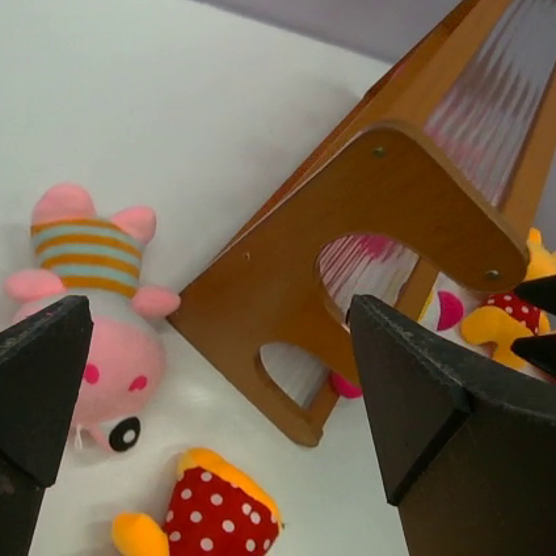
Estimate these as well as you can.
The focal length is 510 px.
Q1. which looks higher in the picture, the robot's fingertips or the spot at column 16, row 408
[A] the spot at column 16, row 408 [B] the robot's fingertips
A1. [B] the robot's fingertips

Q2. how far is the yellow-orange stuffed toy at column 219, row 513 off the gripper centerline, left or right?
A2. Left 0.9 centimetres.

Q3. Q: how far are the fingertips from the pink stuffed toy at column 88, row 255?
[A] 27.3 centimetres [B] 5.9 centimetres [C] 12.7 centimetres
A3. [A] 27.3 centimetres

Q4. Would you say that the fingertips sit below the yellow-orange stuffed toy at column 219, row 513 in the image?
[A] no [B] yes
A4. [A] no

